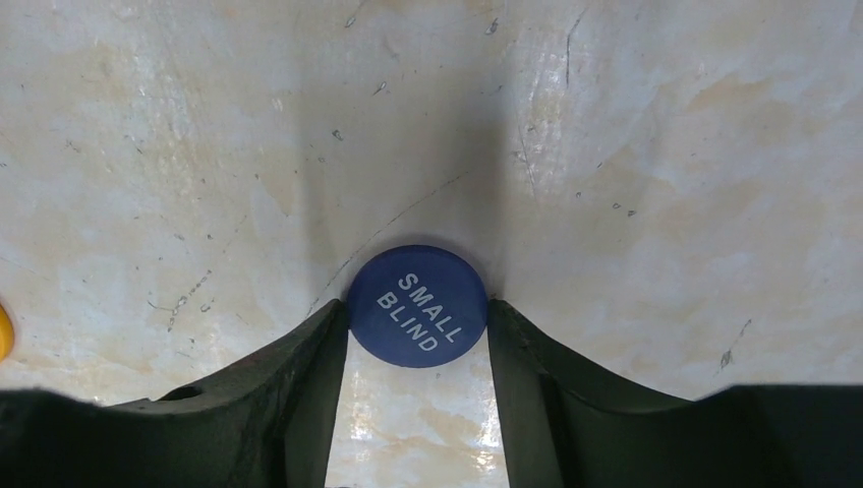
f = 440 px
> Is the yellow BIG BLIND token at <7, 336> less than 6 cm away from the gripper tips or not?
Nope
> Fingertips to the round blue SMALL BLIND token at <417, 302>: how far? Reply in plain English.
The distance separating the round blue SMALL BLIND token at <417, 302> from the fingertips is 0.7 cm.
